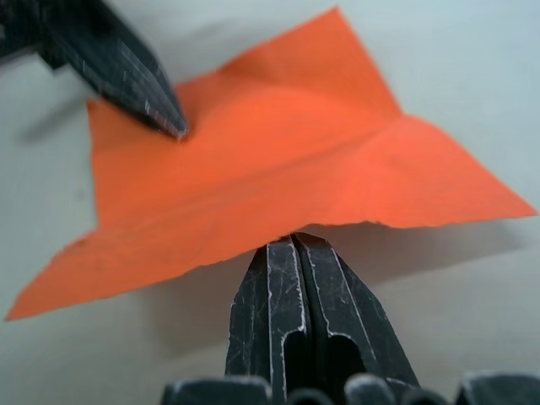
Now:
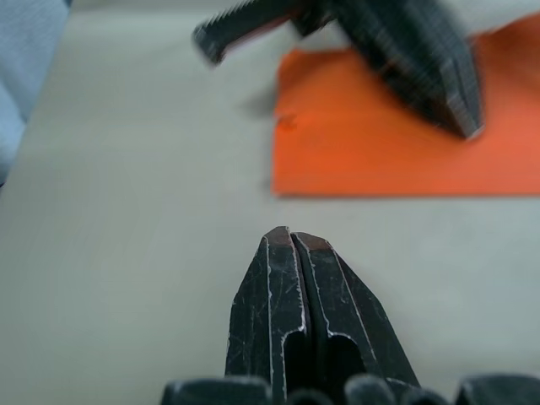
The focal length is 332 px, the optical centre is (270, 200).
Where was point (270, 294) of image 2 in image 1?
on the gripper
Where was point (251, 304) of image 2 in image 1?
on the gripper
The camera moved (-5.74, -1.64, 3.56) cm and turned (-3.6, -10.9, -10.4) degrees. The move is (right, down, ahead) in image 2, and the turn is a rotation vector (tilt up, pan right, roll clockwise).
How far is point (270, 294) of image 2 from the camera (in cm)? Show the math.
In image 1: it moves with the camera, so can't triangulate
Depth ≈ 6.4 cm
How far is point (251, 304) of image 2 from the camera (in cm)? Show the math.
In image 1: it moves with the camera, so can't triangulate
Depth ≈ 6.5 cm
